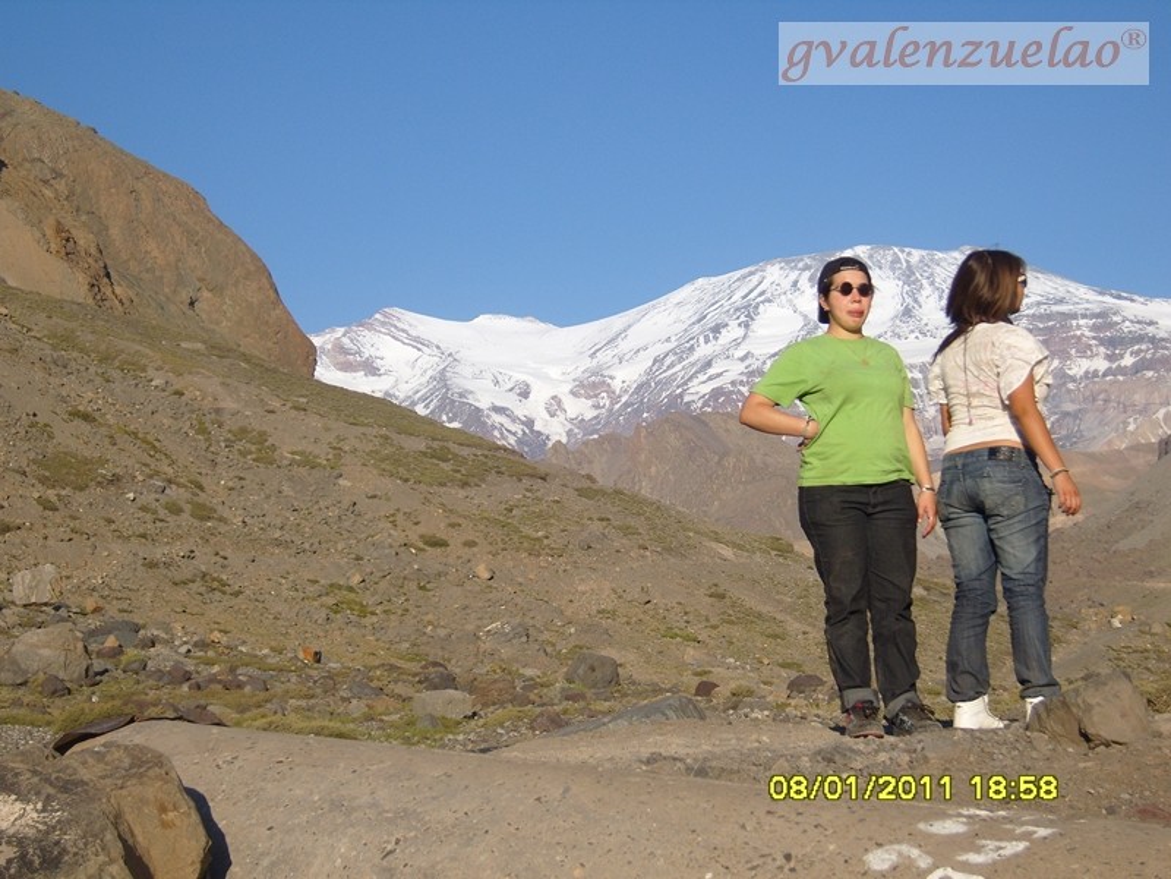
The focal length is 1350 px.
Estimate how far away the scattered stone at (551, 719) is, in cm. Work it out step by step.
Endpoints: (530, 726), (563, 715)
Actual span ≈ 34.0 cm
Apparent span = √((563 - 530)² + (726 - 715)²) = 35 px
Distance from the camera = focal length × actual span / apparent span = 1350 × 34.0 / 35 = 1311.4 cm
